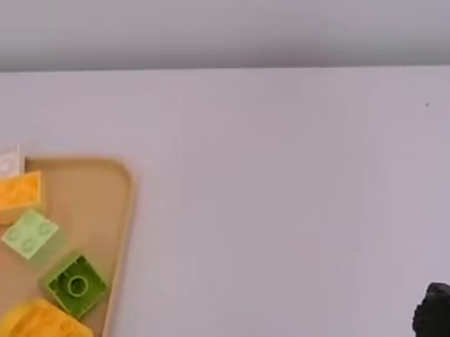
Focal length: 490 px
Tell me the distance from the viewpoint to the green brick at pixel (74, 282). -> Around 0.33 m.
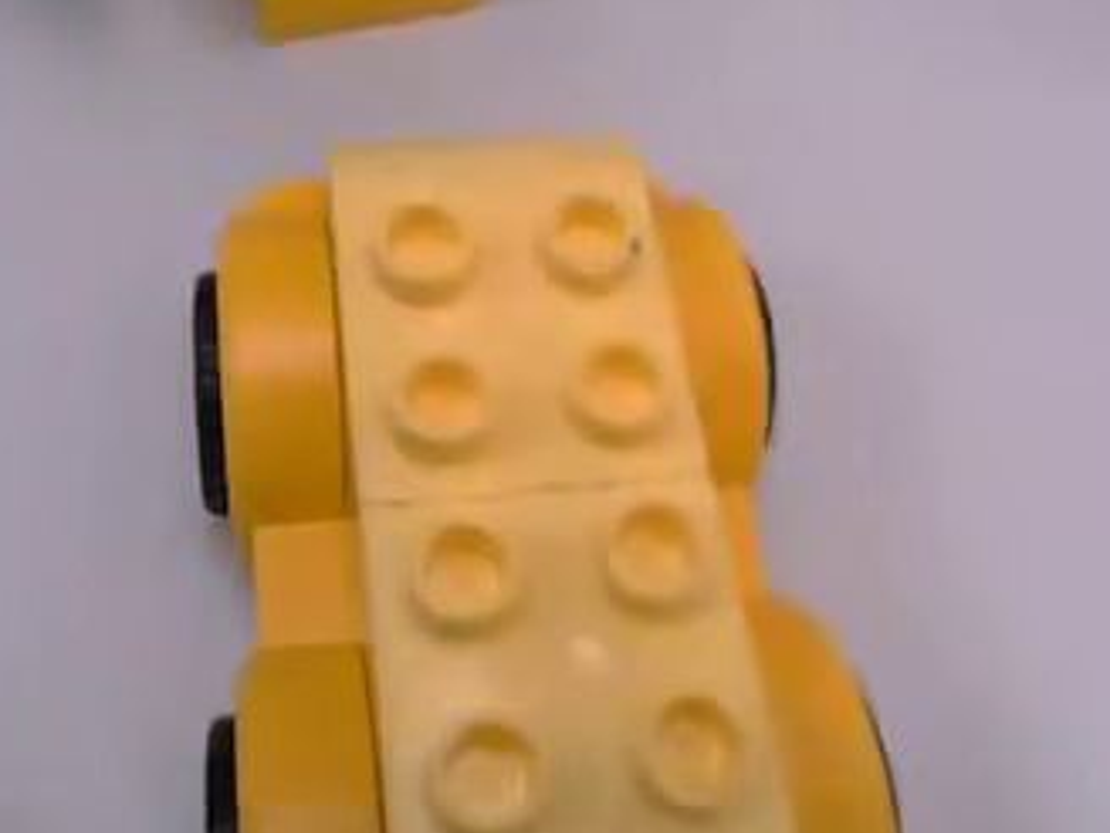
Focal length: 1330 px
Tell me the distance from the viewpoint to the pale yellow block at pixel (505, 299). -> Around 0.13 m.
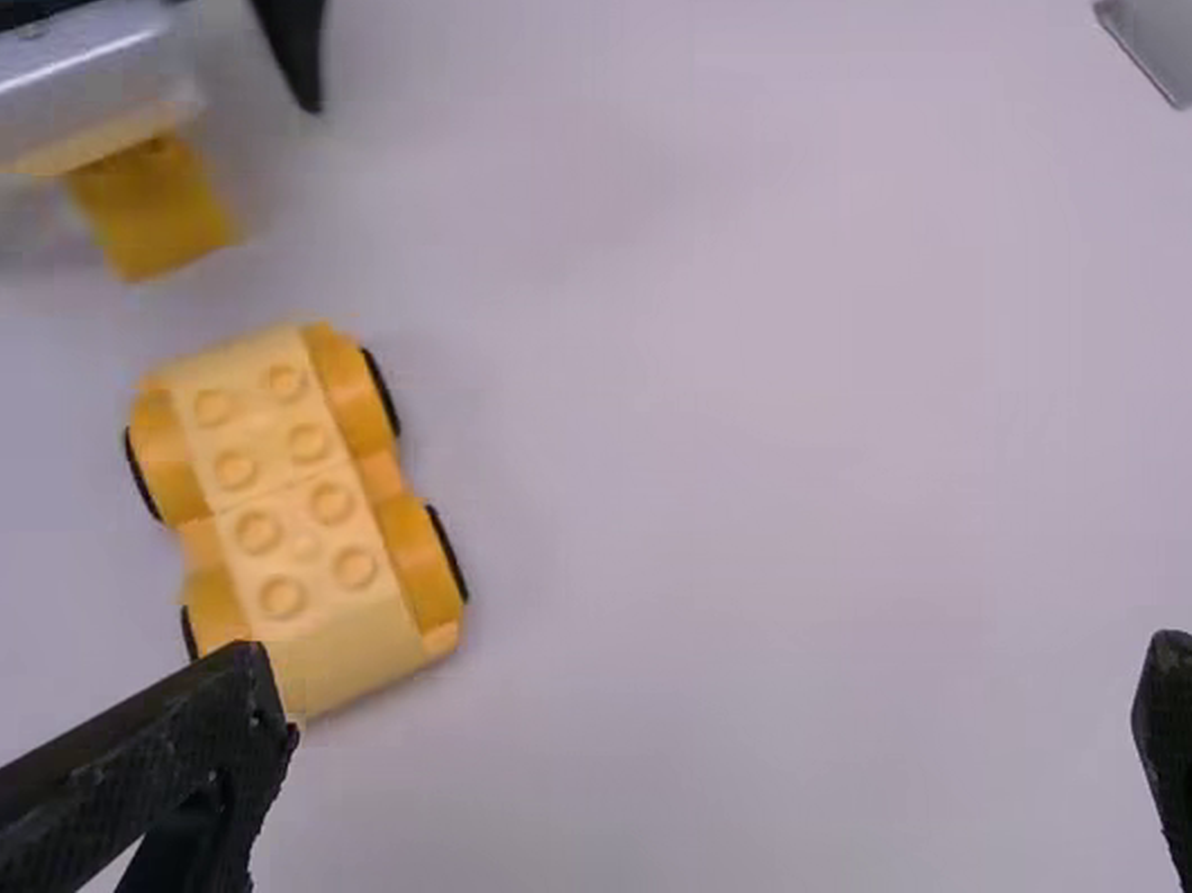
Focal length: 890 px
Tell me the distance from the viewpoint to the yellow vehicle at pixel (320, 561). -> Around 0.20 m.
